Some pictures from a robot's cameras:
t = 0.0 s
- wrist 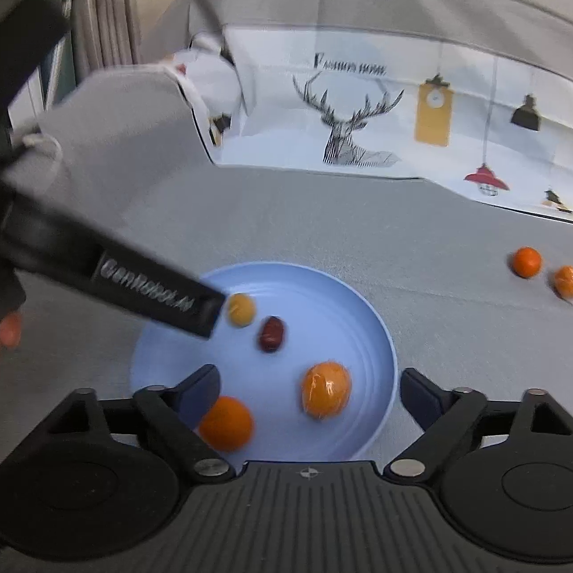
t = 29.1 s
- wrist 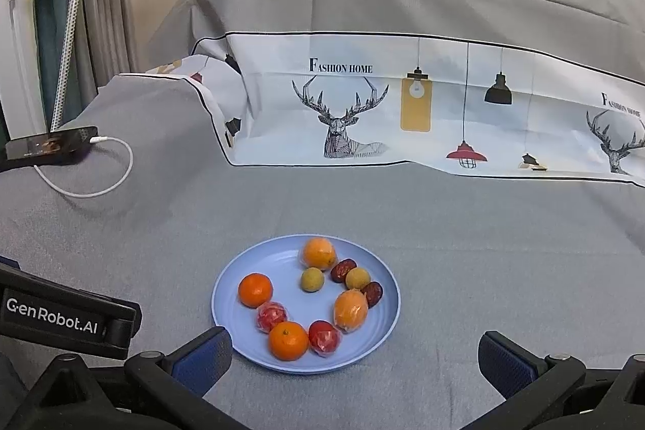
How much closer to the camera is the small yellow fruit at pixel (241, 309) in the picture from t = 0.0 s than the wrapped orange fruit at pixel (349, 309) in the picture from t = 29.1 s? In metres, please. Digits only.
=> 0.10
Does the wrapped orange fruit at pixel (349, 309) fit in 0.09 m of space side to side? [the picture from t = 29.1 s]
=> Yes
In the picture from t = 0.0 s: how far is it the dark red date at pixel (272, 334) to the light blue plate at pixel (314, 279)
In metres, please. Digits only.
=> 0.07
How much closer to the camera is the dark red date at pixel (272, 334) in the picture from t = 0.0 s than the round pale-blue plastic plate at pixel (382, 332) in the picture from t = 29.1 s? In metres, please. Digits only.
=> 0.11
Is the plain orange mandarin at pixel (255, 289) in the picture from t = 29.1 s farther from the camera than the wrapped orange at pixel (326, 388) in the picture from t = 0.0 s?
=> Yes
